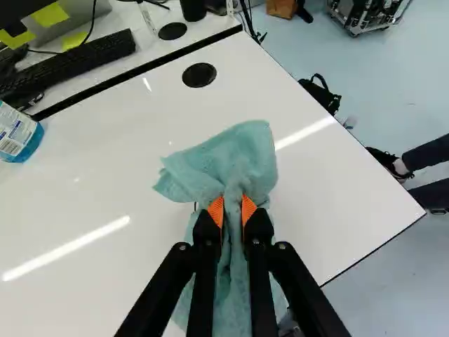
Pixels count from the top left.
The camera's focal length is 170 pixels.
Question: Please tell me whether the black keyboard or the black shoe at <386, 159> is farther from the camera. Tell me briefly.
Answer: The black shoe sits farther back.

